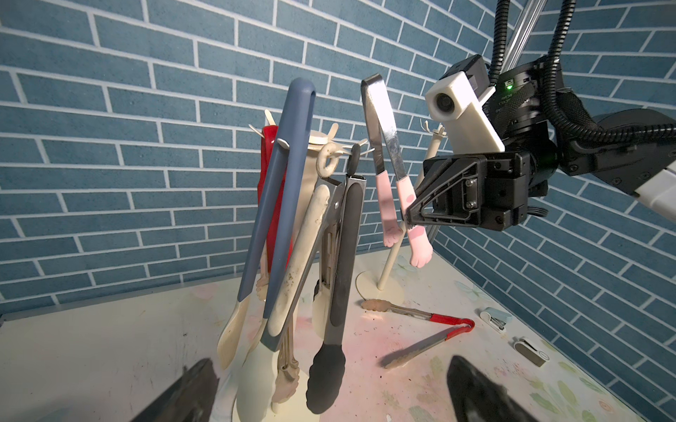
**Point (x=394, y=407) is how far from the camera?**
0.425 meters

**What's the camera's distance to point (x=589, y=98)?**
0.587 meters

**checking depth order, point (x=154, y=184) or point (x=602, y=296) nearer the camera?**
point (x=154, y=184)

